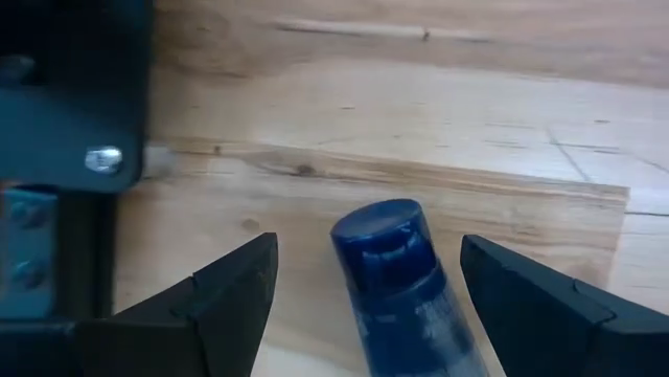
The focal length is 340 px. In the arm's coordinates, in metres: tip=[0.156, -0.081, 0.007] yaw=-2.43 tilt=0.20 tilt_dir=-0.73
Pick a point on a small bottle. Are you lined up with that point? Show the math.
Small bottle: at (412, 325)
Where the gripper would land: (368, 251)
Error right in the picture: about 0.012 m
Error up in the picture: about -0.018 m
Picture right, in the arm's axes = (cos(yaw), sin(yaw)) = (cos(-2.43), sin(-2.43)) = (-0.757, -0.653)
Picture up, in the arm's axes = (-sin(yaw), cos(yaw)) = (0.653, -0.757)
Move = error right * picture right + error up * picture up = 0.012 * (-0.757, -0.653) + (-0.018) * (0.653, -0.757) = (-0.021, 0.006) m
Target = tip + move = (0.156, -0.081) + (-0.021, 0.006) = (0.135, -0.075) m
Length of the move = sqrt((-0.021)^2 + 0.006^2) = 0.022 m
Lined up (within 0.02 m)? 0.022 >= 0.02, so no
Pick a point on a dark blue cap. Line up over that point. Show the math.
Dark blue cap: at (382, 241)
Where the gripper would land: (368, 251)
Error right in the picture: about 0.003 m
Error up in the picture: about 0.007 m
Picture right, in the arm's axes = (cos(yaw), sin(yaw)) = (cos(-2.43), sin(-2.43)) = (-0.757, -0.653)
Picture up, in the arm's axes = (-sin(yaw), cos(yaw)) = (0.653, -0.757)
Move = error right * picture right + error up * picture up = 0.003 * (-0.757, -0.653) + 0.007 * (0.653, -0.757) = (0.002, -0.007) m
Target = tip + move = (0.156, -0.081) + (0.002, -0.007) = (0.158, -0.088) m
Length of the move = sqrt(0.002^2 + (-0.007)^2) = 0.007 m
Lined up to begin with (within 0.02 m)? 0.007 < 0.02, so yes
